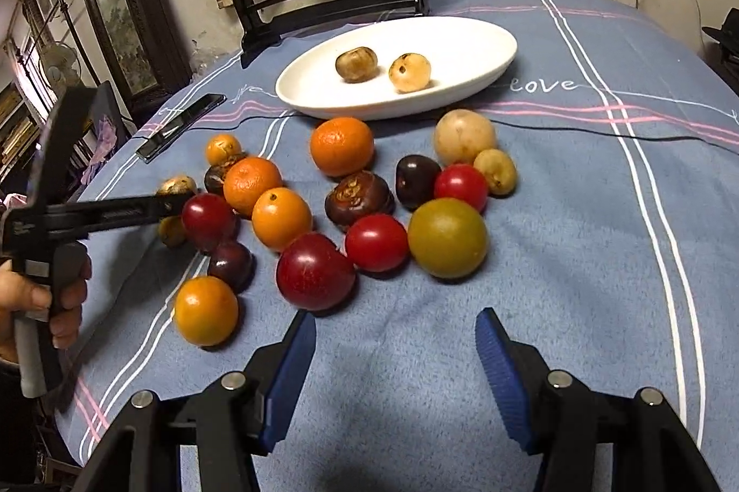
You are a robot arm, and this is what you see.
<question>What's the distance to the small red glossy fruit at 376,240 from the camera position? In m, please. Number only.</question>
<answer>0.161</answer>
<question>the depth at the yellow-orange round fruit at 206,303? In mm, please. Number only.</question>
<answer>148</answer>
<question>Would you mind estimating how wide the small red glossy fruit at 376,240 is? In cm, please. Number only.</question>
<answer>3.1</answer>
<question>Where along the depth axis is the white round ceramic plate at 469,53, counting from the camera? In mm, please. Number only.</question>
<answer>325</answer>
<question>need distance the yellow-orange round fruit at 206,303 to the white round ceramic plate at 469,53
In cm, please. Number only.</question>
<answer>34.5</answer>
